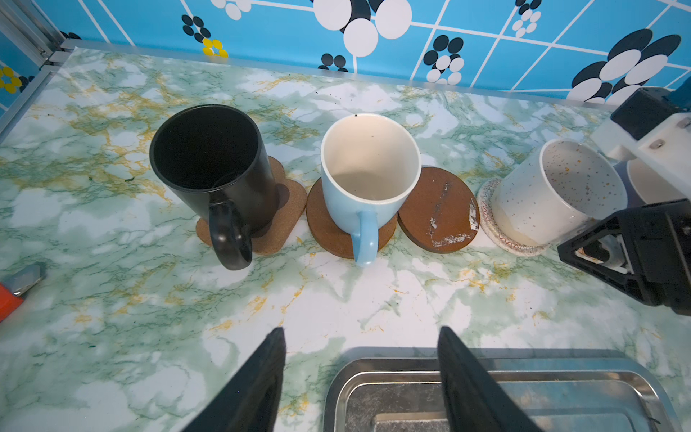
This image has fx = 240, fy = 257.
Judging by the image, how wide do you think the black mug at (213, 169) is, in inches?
2.9 in
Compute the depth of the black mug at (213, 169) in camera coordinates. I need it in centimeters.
25.0 cm
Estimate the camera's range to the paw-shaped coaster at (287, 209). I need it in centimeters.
28.3 cm
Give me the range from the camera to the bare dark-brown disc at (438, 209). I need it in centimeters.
30.4 cm
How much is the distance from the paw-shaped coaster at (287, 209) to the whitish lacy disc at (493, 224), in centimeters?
25.7 cm
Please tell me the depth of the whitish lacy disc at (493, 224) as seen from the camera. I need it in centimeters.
31.1 cm
